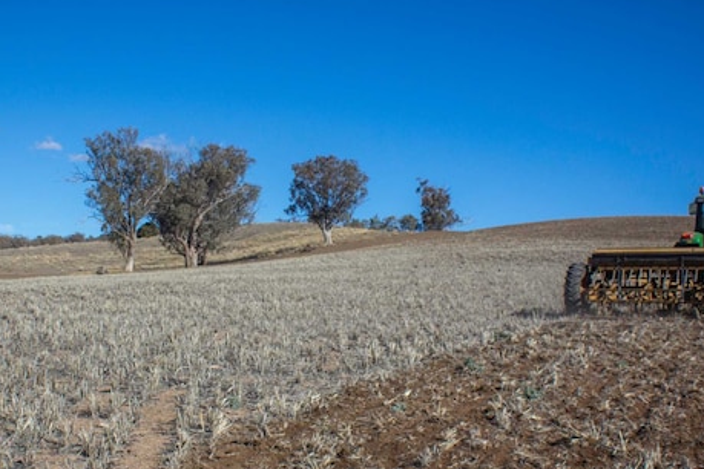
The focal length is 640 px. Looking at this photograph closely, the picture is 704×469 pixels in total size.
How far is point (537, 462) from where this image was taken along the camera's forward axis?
19.2 feet

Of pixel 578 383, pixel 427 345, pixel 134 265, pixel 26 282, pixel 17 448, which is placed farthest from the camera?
pixel 134 265

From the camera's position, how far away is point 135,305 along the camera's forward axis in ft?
59.5

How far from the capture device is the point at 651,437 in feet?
21.7

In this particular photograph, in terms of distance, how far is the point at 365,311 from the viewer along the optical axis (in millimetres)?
16223

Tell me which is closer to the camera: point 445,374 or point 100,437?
point 100,437

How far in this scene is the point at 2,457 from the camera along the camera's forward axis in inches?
213

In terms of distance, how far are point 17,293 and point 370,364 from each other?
61.2 feet

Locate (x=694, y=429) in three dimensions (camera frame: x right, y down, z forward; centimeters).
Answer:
(337, 199, 693)

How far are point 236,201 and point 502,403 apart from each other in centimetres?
5233

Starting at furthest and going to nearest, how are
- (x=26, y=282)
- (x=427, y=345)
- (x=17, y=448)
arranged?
(x=26, y=282) > (x=427, y=345) > (x=17, y=448)

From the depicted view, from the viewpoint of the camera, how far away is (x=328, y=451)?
5942mm

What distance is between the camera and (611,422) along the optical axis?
7.02 meters

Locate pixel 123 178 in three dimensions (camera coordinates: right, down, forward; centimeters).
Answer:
(-1917, -465, 5160)

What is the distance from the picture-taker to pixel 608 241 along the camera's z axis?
52.6 m

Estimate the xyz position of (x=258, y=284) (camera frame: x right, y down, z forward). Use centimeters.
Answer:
(-393, 209, 2602)

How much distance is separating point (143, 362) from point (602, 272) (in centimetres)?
1138

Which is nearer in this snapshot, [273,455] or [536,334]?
[273,455]

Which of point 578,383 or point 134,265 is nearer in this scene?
point 578,383

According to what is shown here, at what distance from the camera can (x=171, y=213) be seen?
180 feet

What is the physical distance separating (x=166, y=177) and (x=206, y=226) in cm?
667

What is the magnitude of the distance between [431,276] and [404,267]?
7.13 m

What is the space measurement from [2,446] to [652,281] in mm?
14240
